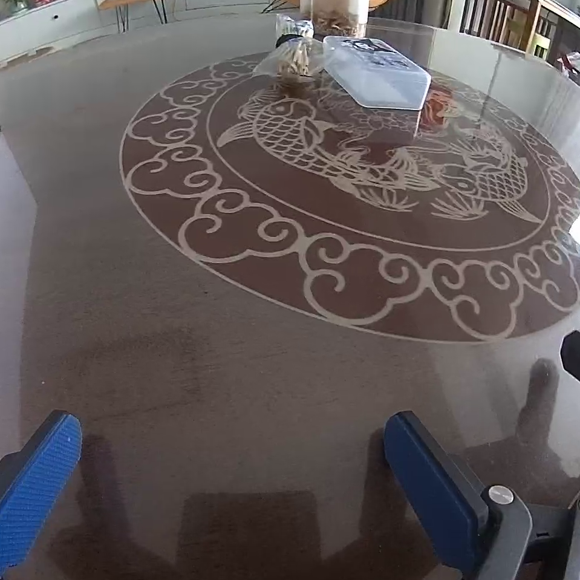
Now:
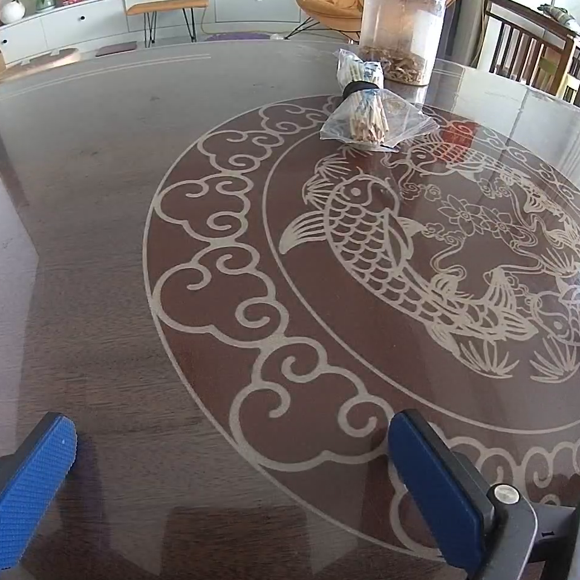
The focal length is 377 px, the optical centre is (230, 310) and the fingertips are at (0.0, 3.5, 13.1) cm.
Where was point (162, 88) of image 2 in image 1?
[132, 62]
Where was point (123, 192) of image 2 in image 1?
[100, 129]
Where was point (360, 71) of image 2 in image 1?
[290, 27]
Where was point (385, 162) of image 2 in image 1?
[310, 90]
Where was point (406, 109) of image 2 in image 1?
[322, 48]
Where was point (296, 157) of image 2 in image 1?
[235, 92]
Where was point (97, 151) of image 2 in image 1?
[75, 110]
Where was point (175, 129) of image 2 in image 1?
[141, 88]
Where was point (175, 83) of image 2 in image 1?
[143, 56]
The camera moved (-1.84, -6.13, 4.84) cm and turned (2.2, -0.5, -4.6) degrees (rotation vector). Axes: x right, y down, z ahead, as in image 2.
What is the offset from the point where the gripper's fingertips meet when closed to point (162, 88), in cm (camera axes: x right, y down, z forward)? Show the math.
Match in image 1: (132, 62)
Lens distortion: too large to triangulate
Depth ≈ 26.4 cm
Right of the camera ≈ -5.4 cm
Down from the camera ≈ -18.1 cm
Offset = (right, down, depth) - fingertips = (-5.4, -18.1, 26.4) - (0.0, 3.5, 13.1) = (-5.4, -21.6, 13.3) cm
Between the fingers? no
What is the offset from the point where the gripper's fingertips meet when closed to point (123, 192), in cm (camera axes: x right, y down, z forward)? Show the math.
Match in image 1: (100, 129)
Lens distortion: too large to triangulate
Depth ≈ 18.0 cm
Right of the camera ≈ -5.5 cm
Down from the camera ≈ -6.0 cm
Offset = (right, down, depth) - fingertips = (-5.5, -6.0, 18.0) - (0.0, 3.5, 13.1) = (-5.5, -9.5, 4.9) cm
Between the fingers? no
